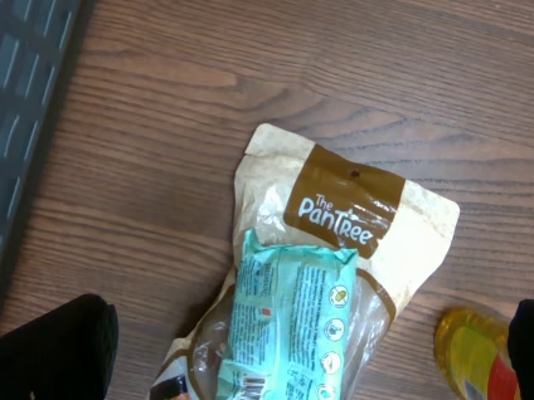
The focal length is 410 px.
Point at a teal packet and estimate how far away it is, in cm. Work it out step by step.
Location: (289, 328)
Edge pixels: (232, 314), (348, 329)
Span in the image = √((348 - 232)² + (329 - 314)²) = 117 px
Physical span ≈ 7.0 cm
Depth = focal length × physical span / span in the image = 410 × 7.0 / 117 = 24.5 cm
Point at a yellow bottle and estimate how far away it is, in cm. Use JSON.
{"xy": [471, 332], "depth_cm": 27.0}
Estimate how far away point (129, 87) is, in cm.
30.1
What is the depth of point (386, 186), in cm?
27.9
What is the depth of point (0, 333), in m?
0.285
